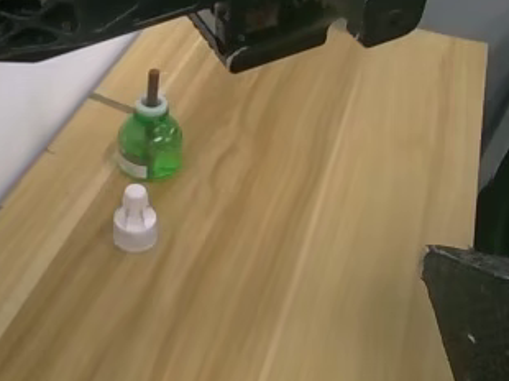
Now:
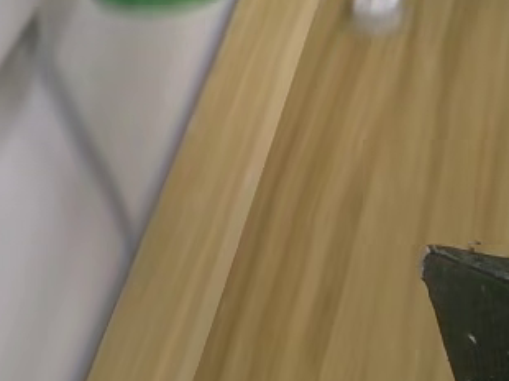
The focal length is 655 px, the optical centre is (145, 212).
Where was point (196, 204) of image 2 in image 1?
out of view
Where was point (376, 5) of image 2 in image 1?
[132, 226]
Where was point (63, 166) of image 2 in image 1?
out of view
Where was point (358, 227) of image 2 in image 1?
out of view
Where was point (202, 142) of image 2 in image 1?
out of view
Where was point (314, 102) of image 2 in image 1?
[52, 307]
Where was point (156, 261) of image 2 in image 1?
out of view
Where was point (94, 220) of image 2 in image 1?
out of view
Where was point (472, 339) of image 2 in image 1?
on the gripper
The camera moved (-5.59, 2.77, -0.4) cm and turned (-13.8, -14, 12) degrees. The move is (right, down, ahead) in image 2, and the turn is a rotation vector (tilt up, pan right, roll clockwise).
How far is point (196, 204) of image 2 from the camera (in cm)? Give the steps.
Match in image 1: out of view, so can't triangulate
Depth by eye ≈ 36.3 cm
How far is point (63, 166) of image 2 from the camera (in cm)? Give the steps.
Match in image 1: out of view, so can't triangulate
Depth by eye ≈ 29.3 cm
